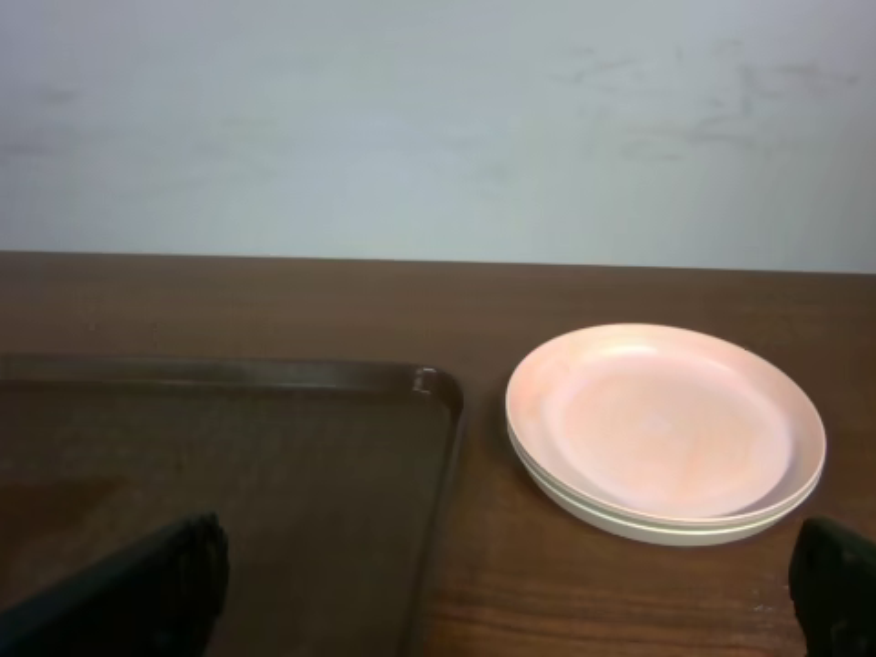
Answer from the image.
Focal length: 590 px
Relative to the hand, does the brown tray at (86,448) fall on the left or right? From what I can see, left.
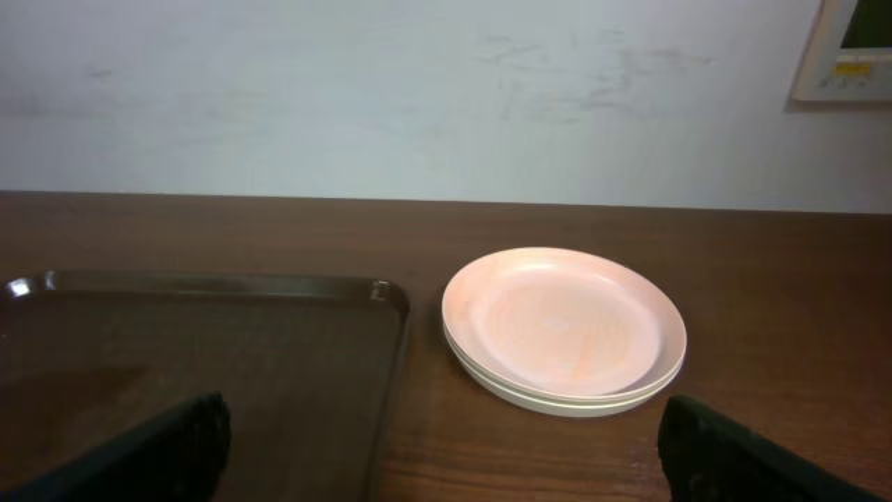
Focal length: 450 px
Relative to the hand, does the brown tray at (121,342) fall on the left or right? From what I can see, left.
